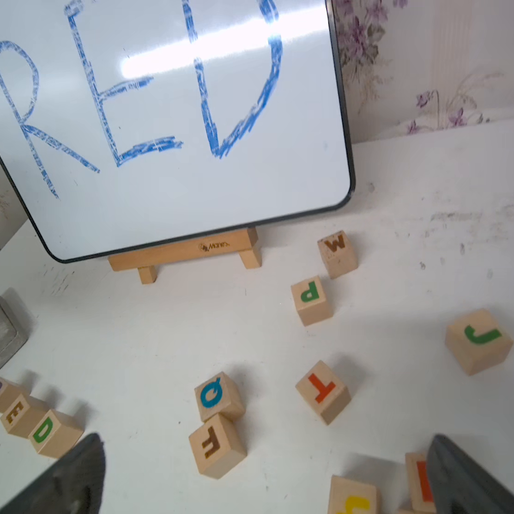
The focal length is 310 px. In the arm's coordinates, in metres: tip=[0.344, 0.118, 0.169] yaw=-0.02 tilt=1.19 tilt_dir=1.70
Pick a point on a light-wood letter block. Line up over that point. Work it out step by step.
Light-wood letter block: pixel (322, 387)
Spot straight below the gripper: (340, 506)
Offset right in the image: about -0.003 m
Offset up in the image: about 0.070 m
Image right, in the arm's axes = (cos(yaw), sin(yaw)) = (cos(-0.02), sin(-0.02)) = (1.000, -0.020)
Image up, in the arm's axes = (-sin(yaw), cos(yaw)) = (0.020, 1.000)
Move = offset right * image right + offset up * image up = -0.003 * (1.000, -0.020) + 0.070 * (0.020, 1.000) = (-0.002, 0.070) m
Target = tip + move = (0.344, 0.118) + (-0.002, 0.070) = (0.342, 0.188) m
Length of the move = sqrt((-0.002)^2 + 0.070^2) = 0.070 m
Lined up to begin with (within 0.02 m)? 0.070 >= 0.02, so no
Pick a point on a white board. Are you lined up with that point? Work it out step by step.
White board: pixel (162, 114)
Spot straight below the gripper: (340, 506)
Offset right in the image: about -0.113 m
Offset up in the image: about 0.292 m
Image right, in the arm's axes = (cos(yaw), sin(yaw)) = (cos(-0.02), sin(-0.02)) = (1.000, -0.020)
Image up, in the arm's axes = (-sin(yaw), cos(yaw)) = (0.020, 1.000)
Move = offset right * image right + offset up * image up = -0.113 * (1.000, -0.020) + 0.292 * (0.020, 1.000) = (-0.107, 0.294) m
Target = tip + move = (0.344, 0.118) + (-0.107, 0.294) = (0.237, 0.412) m
Length of the move = sqrt((-0.107)^2 + 0.294^2) = 0.313 m
Lined up (within 0.02 m)? 0.313 >= 0.02, so no
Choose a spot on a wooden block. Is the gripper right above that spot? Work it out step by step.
Wooden block: pixel (217, 449)
Spot straight below the gripper: (340, 506)
Offset right in the image: about -0.088 m
Offset up in the image: about 0.035 m
Image right, in the arm's axes = (cos(yaw), sin(yaw)) = (cos(-0.02), sin(-0.02)) = (1.000, -0.020)
Image up, in the arm's axes = (-sin(yaw), cos(yaw)) = (0.020, 1.000)
Move = offset right * image right + offset up * image up = -0.088 * (1.000, -0.020) + 0.035 * (0.020, 1.000) = (-0.087, 0.037) m
Target = tip + move = (0.344, 0.118) + (-0.087, 0.037) = (0.257, 0.155) m
Length of the move = sqrt((-0.087)^2 + 0.037^2) = 0.095 m
Lined up (within 0.02 m)? 0.095 >= 0.02, so no
